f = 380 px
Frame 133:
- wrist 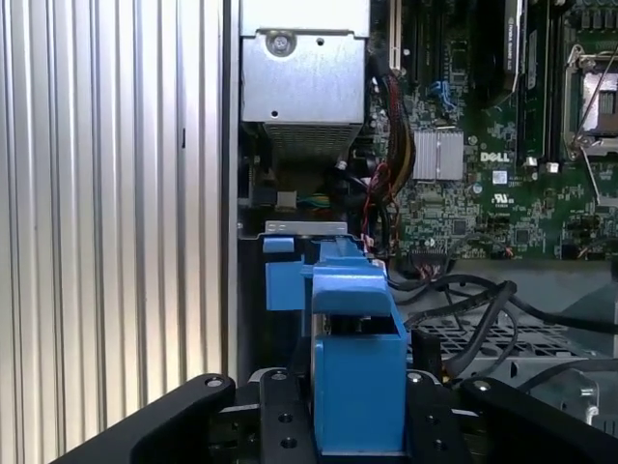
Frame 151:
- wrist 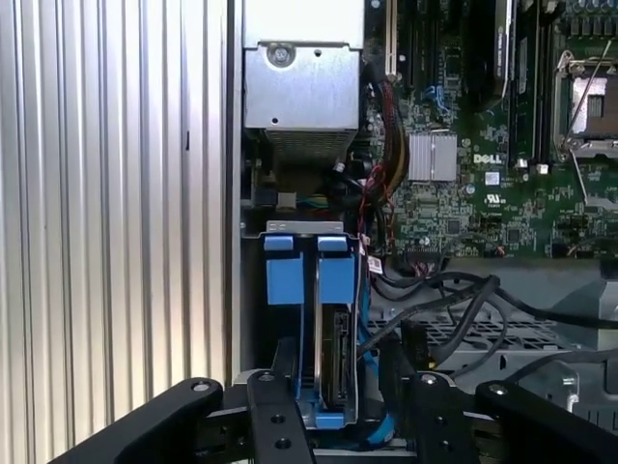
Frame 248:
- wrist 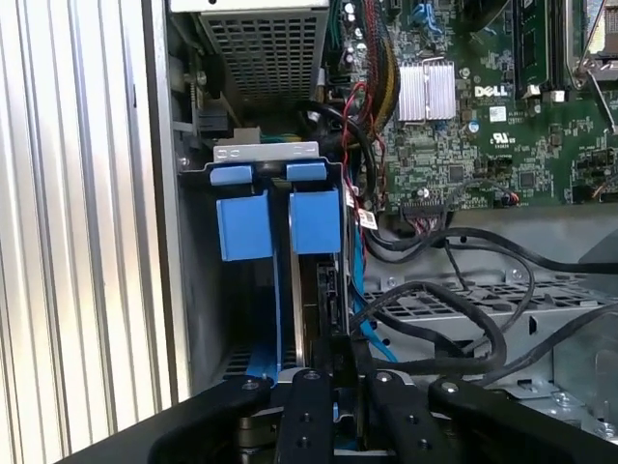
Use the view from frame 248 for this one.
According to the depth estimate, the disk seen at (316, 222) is 6.4 inches from the camera.
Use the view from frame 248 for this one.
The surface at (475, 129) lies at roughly 11.7 inches from the camera.
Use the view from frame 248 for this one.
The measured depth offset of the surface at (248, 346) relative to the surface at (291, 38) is 3.5 inches.
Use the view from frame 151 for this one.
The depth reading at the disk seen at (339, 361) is 9.1 inches.
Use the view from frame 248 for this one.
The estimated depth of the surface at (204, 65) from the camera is 7.2 inches.
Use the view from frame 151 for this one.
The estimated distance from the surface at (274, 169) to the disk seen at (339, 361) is 5.4 inches.
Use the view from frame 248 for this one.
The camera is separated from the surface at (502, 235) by 12.5 inches.
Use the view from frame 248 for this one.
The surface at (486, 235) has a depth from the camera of 12.3 inches.
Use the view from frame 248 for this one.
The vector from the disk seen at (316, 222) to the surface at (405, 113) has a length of 6.8 inches.
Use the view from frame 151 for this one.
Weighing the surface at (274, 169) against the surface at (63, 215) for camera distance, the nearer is the surface at (274, 169).
